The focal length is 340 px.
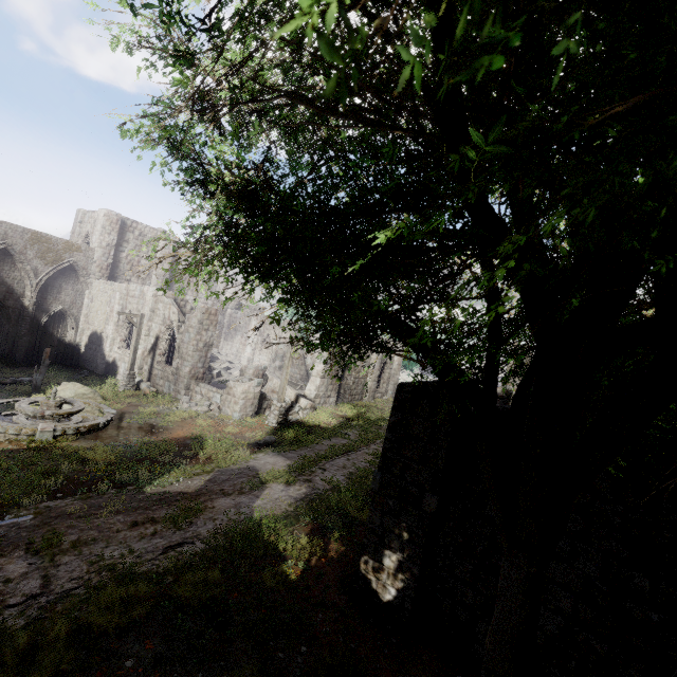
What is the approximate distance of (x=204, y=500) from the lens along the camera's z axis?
9.57 m

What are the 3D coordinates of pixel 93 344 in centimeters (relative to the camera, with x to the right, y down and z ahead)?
(-1977, 47, 2733)

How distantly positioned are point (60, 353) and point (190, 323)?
15.7 meters

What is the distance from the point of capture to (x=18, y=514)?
7656mm

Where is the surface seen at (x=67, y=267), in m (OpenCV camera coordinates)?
(-21.50, -5.66, 26.83)

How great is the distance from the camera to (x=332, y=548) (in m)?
8.66

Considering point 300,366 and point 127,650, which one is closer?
point 127,650

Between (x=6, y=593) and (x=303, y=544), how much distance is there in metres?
5.42

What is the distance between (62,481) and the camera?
9.30 meters

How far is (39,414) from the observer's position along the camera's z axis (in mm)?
12078

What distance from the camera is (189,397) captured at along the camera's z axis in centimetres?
1897

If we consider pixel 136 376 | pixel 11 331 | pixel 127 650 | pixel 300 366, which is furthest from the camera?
pixel 300 366

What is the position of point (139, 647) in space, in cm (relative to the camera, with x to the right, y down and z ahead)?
(-313, 485, 531)

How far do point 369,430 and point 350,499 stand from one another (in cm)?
905

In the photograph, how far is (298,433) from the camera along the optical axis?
16656 mm

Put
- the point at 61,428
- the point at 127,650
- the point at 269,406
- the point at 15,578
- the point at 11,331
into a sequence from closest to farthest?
the point at 127,650 → the point at 15,578 → the point at 61,428 → the point at 269,406 → the point at 11,331

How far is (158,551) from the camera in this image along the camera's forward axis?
7.29 meters

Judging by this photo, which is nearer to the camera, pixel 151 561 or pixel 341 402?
pixel 151 561

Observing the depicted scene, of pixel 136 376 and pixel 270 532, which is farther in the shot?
pixel 136 376

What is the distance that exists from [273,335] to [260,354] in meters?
2.83

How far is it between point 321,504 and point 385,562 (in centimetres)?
402

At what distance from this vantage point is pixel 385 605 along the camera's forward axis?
6.85m

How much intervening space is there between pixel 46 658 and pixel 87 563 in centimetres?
214
